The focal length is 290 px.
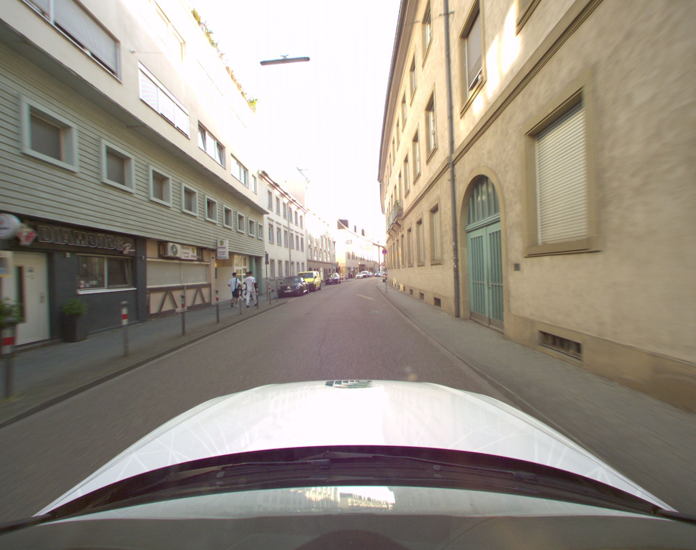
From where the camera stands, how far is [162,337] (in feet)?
23.9

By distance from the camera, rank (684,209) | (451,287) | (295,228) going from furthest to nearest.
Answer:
(295,228)
(451,287)
(684,209)

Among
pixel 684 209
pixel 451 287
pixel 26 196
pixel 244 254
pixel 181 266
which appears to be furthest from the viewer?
pixel 244 254

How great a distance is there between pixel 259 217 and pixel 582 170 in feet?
67.1

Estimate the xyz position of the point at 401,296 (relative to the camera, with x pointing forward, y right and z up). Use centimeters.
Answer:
(1650, 304, -120)

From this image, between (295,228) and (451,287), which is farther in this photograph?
(295,228)

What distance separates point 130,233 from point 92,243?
123 centimetres

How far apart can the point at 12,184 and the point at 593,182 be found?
10.2 m

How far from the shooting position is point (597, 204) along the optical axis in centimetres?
376

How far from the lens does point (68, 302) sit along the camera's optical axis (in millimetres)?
7091

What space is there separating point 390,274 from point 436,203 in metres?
20.3

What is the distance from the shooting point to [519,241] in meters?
5.63

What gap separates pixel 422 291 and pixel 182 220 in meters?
11.1

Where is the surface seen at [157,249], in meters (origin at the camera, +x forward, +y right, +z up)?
(10.59, -7.13, 0.95)

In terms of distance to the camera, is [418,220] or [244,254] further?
[244,254]

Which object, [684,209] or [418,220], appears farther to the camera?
[418,220]

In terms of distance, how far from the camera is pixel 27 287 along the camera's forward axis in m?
6.42

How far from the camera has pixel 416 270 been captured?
15.3 m

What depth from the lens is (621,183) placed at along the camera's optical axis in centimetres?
342

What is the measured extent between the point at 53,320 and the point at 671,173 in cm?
1133

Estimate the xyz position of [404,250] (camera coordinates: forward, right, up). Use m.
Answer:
(20.27, 4.00, 1.70)

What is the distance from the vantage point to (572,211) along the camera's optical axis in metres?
4.46

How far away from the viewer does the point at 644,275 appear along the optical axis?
10.5 feet
